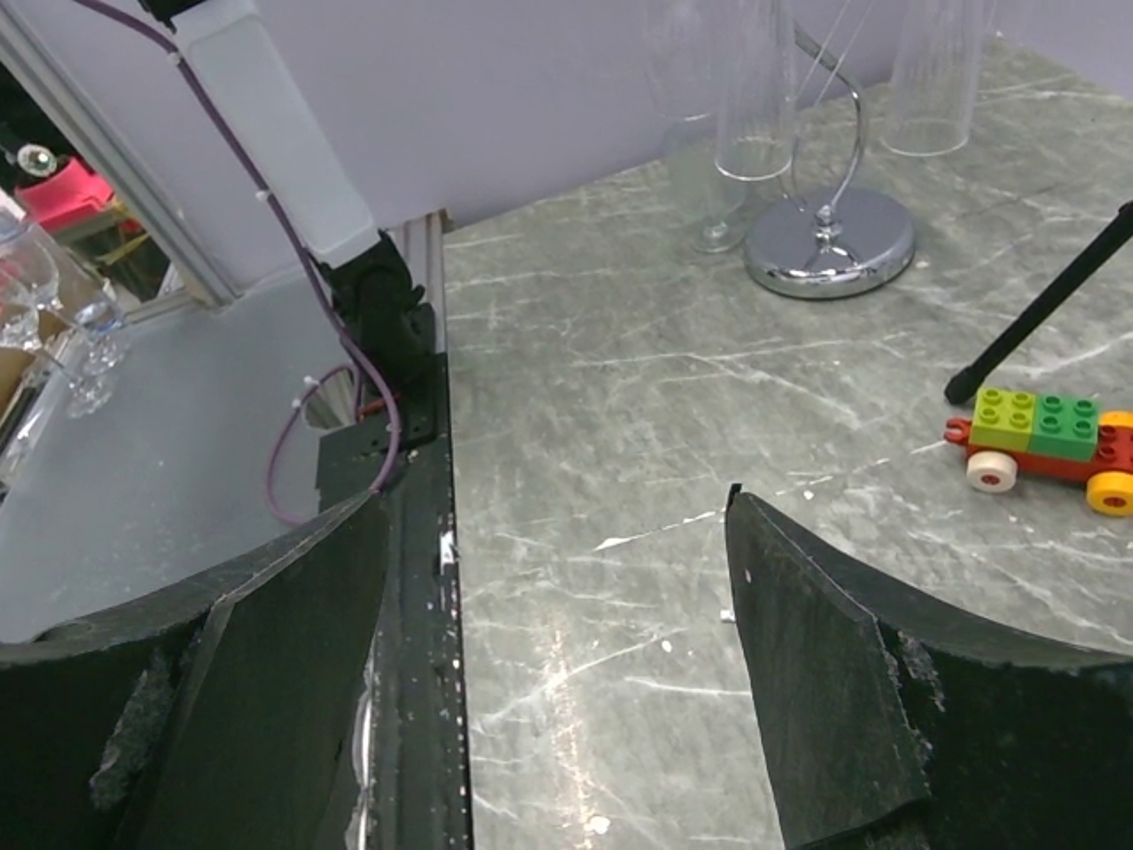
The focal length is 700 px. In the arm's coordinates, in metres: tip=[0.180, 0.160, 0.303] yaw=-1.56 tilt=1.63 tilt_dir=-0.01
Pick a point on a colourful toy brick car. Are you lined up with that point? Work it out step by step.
Colourful toy brick car: at (1017, 432)
Spot straight below the gripper: (714, 836)
Error right in the image ≈ 0.210 m
Error up in the image ≈ 0.191 m
Image right, in the arm's axes = (cos(yaw), sin(yaw)) = (cos(-1.56), sin(-1.56)) = (0.011, -1.000)
Image up, in the arm's axes = (-sin(yaw), cos(yaw)) = (1.000, 0.011)
Move = error right × image right + error up × image up = 0.210 × (0.011, -1.000) + 0.191 × (1.000, 0.011) = (0.193, -0.208) m
New position = tip + move = (0.180, 0.160) + (0.193, -0.208) = (0.373, -0.048) m
Distance to move = √(0.193² + (-0.208)²) = 0.284 m
Lined up (within 0.02 m)? 0.284 ≥ 0.02, so no
